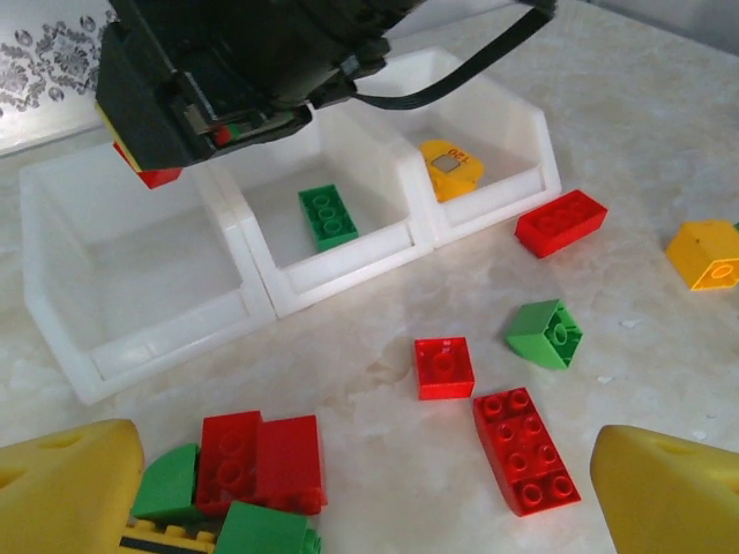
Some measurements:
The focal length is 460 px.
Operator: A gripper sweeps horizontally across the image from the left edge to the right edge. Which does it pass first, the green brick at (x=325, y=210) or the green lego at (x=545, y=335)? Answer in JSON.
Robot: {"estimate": "the green brick"}
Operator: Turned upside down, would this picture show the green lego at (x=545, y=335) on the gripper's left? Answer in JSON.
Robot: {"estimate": "yes"}
